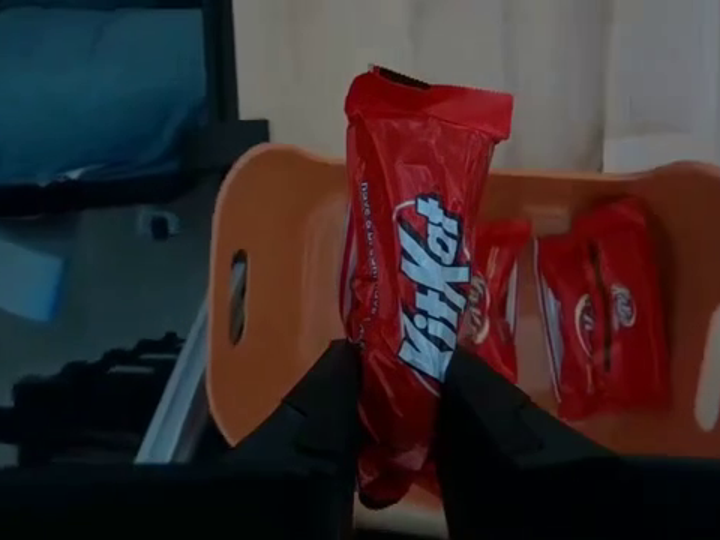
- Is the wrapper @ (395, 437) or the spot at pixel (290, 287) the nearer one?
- the wrapper @ (395, 437)
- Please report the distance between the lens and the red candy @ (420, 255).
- 3.6 in
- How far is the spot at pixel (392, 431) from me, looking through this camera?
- 3.4 in
